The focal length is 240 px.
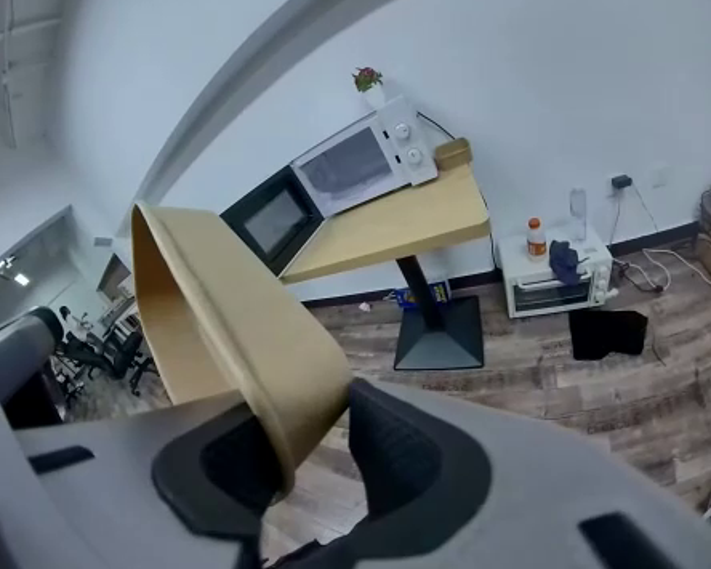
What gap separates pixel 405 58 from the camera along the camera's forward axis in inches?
26.26

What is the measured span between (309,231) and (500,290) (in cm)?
101.8

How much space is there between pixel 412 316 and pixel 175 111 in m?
1.67

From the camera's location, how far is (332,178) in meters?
0.78

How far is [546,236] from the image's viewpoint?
915 mm

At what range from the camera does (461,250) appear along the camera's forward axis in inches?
46.92

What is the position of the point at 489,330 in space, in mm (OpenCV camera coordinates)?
(622, 220, 1072)

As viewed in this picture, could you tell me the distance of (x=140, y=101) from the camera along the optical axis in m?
0.81

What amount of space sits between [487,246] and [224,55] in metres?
1.45

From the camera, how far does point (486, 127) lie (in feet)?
2.52

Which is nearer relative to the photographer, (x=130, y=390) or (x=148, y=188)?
(x=148, y=188)

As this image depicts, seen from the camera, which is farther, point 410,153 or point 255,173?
point 255,173

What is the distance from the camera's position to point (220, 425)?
0.06 metres

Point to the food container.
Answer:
(232, 313)

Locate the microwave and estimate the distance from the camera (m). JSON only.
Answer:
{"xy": [359, 162], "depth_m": 0.718}

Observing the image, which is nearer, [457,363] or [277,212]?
[277,212]

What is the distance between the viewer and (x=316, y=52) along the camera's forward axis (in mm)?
701

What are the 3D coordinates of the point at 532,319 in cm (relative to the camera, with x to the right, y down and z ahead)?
(80.6, 16.9, 99.9)

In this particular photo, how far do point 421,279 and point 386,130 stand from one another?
58.9 cm
